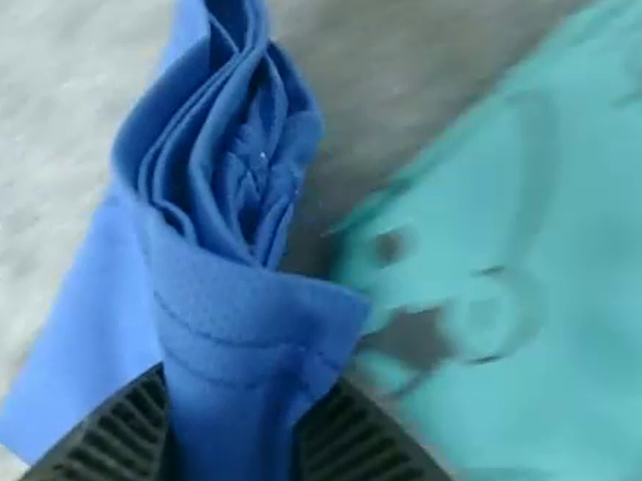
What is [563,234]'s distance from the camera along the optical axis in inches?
7.72

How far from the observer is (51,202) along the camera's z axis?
0.251 meters

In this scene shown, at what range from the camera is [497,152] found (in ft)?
0.660

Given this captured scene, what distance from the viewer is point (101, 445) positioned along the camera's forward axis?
99 millimetres

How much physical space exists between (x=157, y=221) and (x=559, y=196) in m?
0.130

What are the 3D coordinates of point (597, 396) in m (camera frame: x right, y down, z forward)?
(0.079, 0.045, 0.196)

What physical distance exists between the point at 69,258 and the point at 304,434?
0.172 meters

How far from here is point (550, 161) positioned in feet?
0.644

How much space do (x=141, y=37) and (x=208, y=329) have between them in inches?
6.38

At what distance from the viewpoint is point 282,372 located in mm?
114

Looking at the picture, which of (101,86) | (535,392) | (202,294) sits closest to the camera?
(202,294)

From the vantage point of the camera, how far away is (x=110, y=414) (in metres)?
0.105

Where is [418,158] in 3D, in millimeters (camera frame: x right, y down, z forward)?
(30, -25, 212)

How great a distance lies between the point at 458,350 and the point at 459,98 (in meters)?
0.077

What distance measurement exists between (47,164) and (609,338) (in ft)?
0.667

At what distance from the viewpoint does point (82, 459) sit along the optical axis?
9.5cm

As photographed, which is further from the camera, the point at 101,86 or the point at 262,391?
the point at 101,86

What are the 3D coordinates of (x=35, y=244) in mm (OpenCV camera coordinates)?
(-112, 2, 254)

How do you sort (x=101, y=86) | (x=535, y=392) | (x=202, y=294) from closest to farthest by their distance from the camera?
(x=202, y=294), (x=535, y=392), (x=101, y=86)

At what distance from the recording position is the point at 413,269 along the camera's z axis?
0.688ft

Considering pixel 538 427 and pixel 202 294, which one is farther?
pixel 538 427

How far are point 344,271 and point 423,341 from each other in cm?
3.4

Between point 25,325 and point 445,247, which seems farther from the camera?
point 25,325
